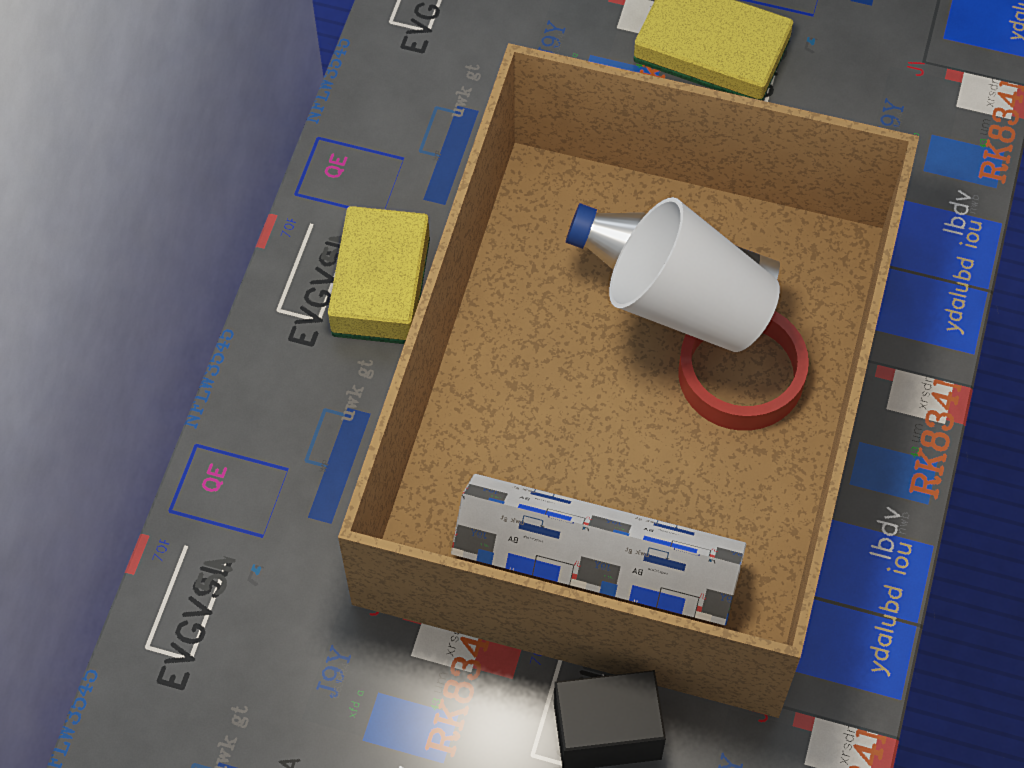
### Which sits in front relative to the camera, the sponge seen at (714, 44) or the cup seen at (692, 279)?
I'd say the cup.

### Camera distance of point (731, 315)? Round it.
1.4 m, roughly.

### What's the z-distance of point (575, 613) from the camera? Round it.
I'd estimate 1.3 m.

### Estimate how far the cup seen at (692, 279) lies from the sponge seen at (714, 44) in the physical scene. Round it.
Just about 0.3 m.

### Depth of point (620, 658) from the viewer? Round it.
1.4 m, roughly.

